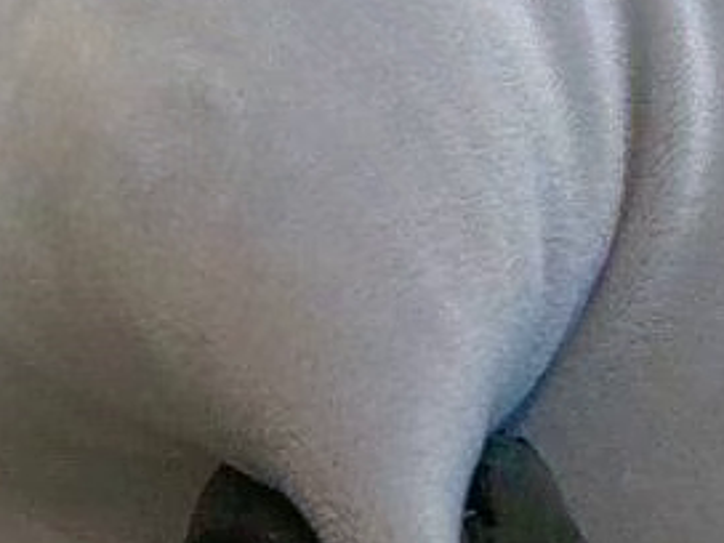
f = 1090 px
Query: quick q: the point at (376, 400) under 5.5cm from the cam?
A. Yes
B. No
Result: B.
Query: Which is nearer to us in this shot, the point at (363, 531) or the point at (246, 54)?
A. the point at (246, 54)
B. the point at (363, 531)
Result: B.
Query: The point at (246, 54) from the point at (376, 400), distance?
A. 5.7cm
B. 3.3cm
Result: B.
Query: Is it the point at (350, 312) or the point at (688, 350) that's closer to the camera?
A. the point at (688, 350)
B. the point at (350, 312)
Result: B.
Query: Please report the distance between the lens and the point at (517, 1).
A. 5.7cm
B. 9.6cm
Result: B.
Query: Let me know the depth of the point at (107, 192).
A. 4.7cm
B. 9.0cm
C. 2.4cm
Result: B.
